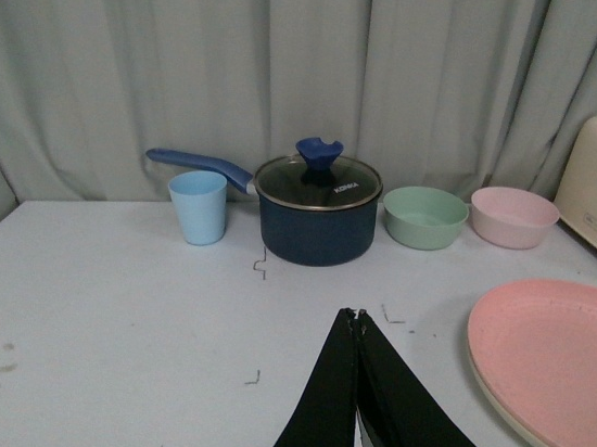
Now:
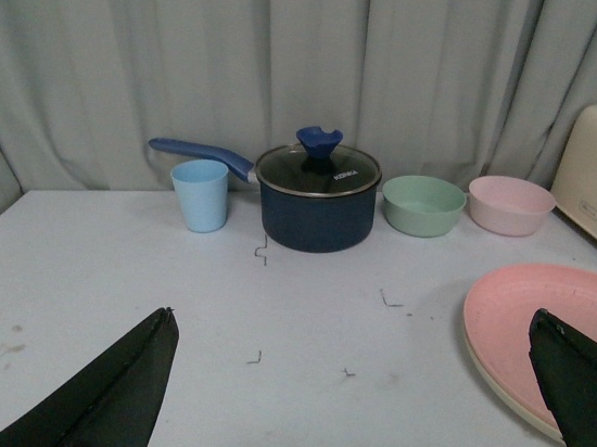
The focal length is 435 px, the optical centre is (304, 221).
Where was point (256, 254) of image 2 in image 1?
[255, 268]
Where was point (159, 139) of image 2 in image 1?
[156, 149]
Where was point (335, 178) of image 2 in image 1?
[336, 191]
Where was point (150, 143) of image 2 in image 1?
[147, 154]
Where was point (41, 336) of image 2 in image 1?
[34, 355]
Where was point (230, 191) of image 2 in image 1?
[229, 202]
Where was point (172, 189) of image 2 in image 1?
[169, 200]
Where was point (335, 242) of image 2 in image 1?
[336, 256]
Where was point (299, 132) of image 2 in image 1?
[298, 144]
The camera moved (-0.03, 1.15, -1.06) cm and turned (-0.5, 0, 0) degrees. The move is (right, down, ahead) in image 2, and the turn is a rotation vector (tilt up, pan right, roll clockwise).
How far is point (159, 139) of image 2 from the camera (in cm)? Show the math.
Same point in image 1: (156, 149)
Lens distortion: small
Corrected for the turn = (156, 149) rotated by (0.5, 0, 0) degrees = (156, 145)
Shift in y = 145 - 139 = 6 px, too small to triangulate
Estimated depth ≈ 63.8 cm
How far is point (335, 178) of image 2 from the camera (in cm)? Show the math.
Same point in image 1: (336, 191)
Lens distortion: small
Corrected for the turn = (336, 191) rotated by (0.5, 0, 0) degrees = (336, 187)
Shift in y = 187 - 178 = 9 px, too small to triangulate
Estimated depth ≈ 54.9 cm
